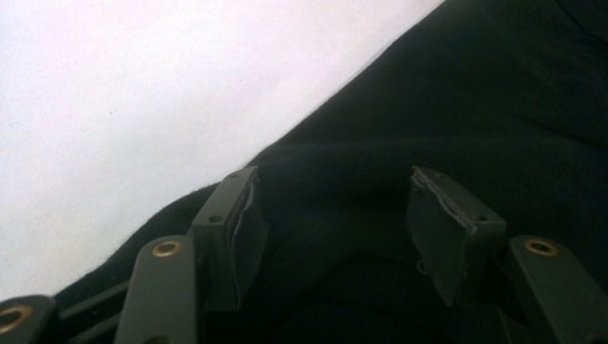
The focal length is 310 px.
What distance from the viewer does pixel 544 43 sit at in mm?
189

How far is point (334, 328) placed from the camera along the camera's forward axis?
0.087 metres

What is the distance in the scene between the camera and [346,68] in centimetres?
17.1

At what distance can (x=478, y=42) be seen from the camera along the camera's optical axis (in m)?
0.184

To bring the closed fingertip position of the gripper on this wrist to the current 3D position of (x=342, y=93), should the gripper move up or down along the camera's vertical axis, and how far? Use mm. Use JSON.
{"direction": "up", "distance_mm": 47}

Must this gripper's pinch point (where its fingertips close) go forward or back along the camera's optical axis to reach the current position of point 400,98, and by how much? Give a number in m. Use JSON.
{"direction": "forward", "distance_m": 0.044}

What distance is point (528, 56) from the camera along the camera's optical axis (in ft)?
0.596

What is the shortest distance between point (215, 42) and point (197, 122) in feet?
0.193

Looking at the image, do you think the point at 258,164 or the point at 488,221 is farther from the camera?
the point at 258,164

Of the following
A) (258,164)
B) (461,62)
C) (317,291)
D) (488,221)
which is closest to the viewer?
(488,221)

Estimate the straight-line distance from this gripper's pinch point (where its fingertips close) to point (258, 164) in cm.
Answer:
2.8

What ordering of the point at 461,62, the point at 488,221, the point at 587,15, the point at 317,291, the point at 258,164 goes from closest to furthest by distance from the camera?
the point at 488,221 < the point at 317,291 < the point at 258,164 < the point at 461,62 < the point at 587,15

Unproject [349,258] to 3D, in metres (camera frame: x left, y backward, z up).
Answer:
(-0.014, -0.096, -0.027)

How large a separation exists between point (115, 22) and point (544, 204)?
23.2 centimetres

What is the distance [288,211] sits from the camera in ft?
0.349

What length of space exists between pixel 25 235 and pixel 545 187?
7.78 inches

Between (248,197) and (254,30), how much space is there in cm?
13.2

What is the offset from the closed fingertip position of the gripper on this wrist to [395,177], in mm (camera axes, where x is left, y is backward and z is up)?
(-24, -1, 6)

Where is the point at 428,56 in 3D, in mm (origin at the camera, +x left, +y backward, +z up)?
(-70, -175, 65)

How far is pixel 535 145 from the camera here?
13.8cm

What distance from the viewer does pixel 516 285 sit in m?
0.059

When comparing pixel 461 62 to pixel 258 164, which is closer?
pixel 258 164

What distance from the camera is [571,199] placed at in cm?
11.6

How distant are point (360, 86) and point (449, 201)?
9.7cm

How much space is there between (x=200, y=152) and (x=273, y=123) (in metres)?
0.036

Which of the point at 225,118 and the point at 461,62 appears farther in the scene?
the point at 461,62

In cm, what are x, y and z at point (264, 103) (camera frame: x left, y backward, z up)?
(2.0, -15.4, 3.4)
